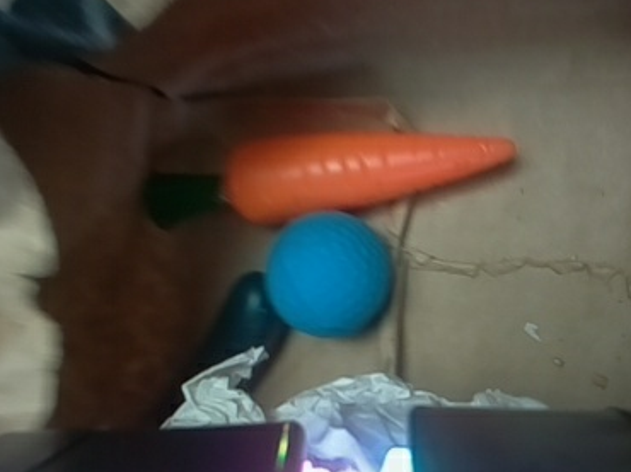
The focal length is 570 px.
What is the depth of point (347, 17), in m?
0.180
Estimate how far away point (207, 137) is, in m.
0.211
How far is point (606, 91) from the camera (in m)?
0.173
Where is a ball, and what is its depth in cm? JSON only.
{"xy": [329, 275], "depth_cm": 16.5}
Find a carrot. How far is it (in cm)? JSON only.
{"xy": [369, 174], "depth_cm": 17.6}
